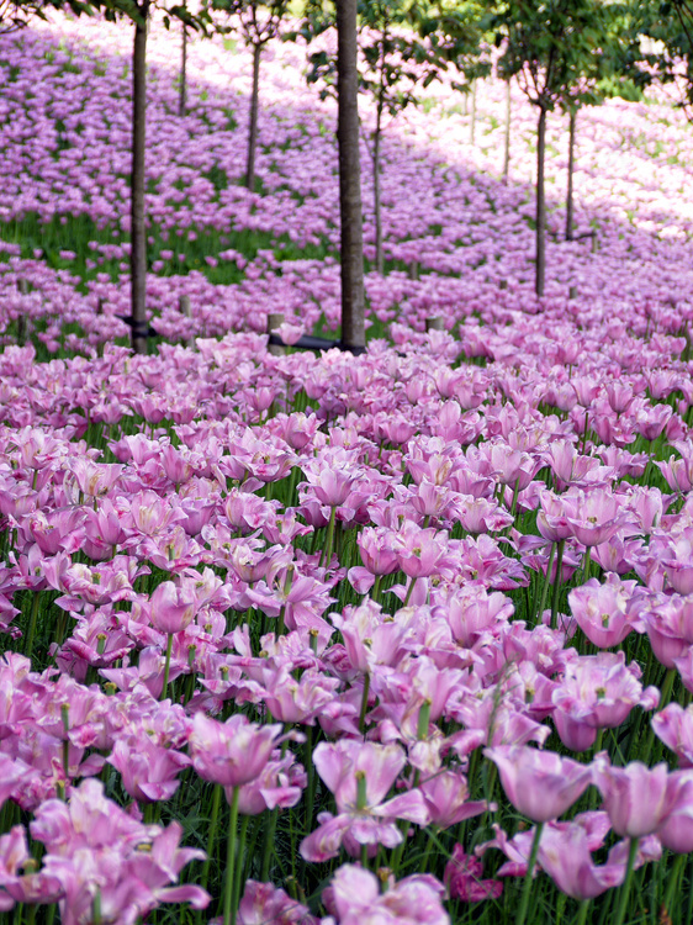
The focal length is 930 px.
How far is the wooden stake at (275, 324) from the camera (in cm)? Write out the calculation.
Edge pixels: (274, 312), (277, 356)
Physical size ≈ 36.3 cm
Apparent size = √((277 - 274)² + (356 - 312)²) = 44 px
Depth = focal length · physical size / apparent size = 930 · 36.3 / 44 = 767.2 cm
